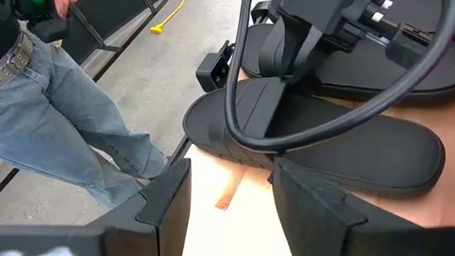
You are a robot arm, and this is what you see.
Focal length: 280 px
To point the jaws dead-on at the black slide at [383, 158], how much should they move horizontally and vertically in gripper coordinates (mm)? right 165mm and down 73mm
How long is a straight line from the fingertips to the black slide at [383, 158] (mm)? 231mm
